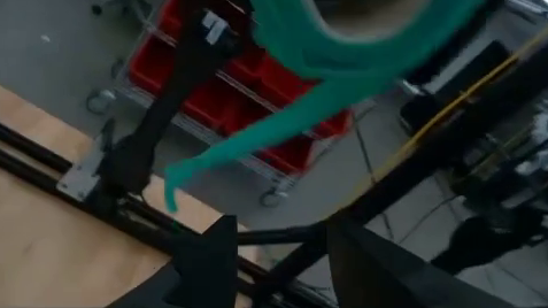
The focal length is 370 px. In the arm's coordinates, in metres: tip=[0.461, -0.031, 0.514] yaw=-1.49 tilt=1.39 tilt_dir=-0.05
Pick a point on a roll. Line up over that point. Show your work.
Roll: pixel (362, 8)
Where the gripper would land: below the image
Error right in the image ~ -0.020 m
Error up in the image ~ 0.019 m
Image right, in the arm's axes = (cos(yaw), sin(yaw)) = (cos(-1.49), sin(-1.49)) = (0.081, -0.997)
Image up, in the arm's axes = (-sin(yaw), cos(yaw)) = (0.997, 0.081)
Move = error right * image right + error up * image up = -0.020 * (0.081, -0.997) + 0.019 * (0.997, 0.081) = (0.017, 0.021) m
Goal = tip + move = (0.461, -0.031) + (0.017, 0.021) = (0.478, -0.010) m
Length of the move = sqrt(0.017**2 + 0.021**2) = 0.027 m
Lined up to begin with (within 0.02 m)? 0.027 >= 0.02, so no
